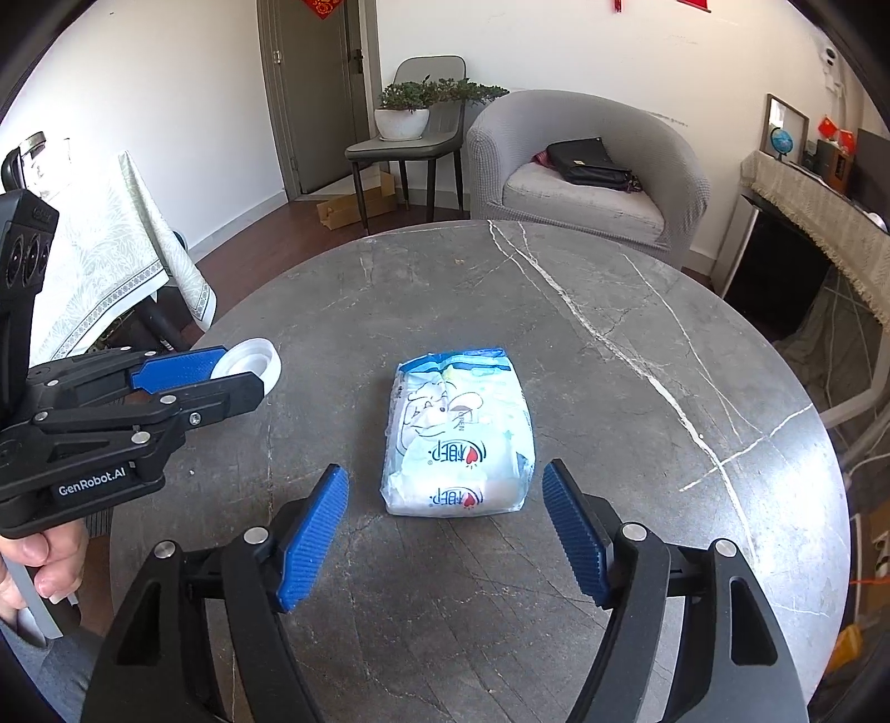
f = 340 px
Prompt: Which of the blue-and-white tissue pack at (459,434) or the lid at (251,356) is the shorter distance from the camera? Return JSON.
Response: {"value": "blue-and-white tissue pack"}

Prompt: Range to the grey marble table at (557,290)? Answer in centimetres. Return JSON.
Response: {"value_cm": 22.9}

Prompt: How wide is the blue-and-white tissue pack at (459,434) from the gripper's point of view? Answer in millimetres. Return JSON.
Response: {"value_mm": 59}

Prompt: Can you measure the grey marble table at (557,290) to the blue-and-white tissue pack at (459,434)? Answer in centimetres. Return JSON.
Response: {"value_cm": 15.0}

